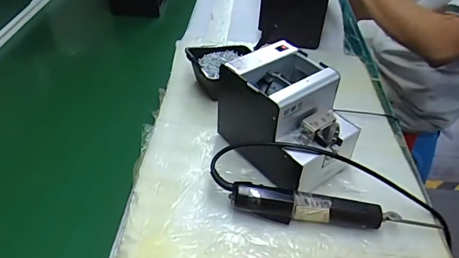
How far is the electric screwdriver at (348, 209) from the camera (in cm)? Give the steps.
Edges: (233, 193), (441, 228)
Real size across the view: about 28.3 cm
Apparent size = sqrt((441 - 233)^2 + (228 - 193)^2) = 211 px
Focal length: about 390 px
Distance = focal length * real size / apparent size = 390 * 28.3 / 211 = 52.3 cm
